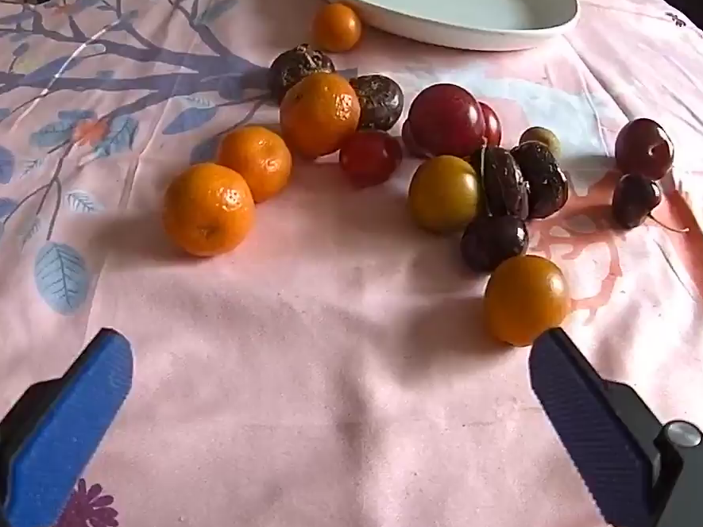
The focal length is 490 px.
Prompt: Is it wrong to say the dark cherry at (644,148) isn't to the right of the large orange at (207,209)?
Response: yes

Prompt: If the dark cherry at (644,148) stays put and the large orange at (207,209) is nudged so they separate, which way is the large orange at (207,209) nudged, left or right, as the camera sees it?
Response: left

